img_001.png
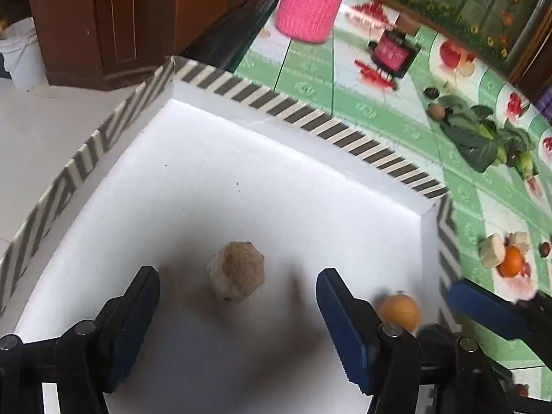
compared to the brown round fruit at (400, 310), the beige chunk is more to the left in this shot.
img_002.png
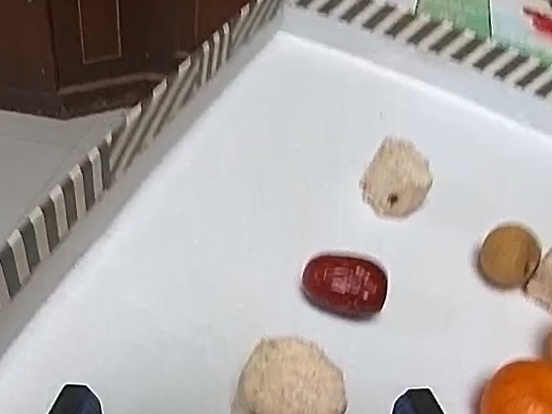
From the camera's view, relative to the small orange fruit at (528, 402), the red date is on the left.
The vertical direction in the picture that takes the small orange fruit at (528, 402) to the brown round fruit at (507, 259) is up.
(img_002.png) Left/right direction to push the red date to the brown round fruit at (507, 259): right.
